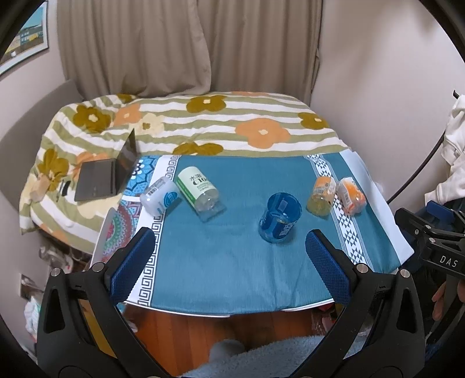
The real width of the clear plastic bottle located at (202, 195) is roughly 6 cm.
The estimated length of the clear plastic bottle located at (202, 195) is 12 cm.
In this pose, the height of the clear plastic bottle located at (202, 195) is 6 cm.
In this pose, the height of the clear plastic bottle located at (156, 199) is 6 cm.
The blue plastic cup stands 8 cm high.
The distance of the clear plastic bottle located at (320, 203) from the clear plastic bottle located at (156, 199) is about 35 cm.
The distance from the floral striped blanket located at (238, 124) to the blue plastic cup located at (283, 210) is 72 cm.
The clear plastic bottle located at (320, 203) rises 6 cm from the work surface.
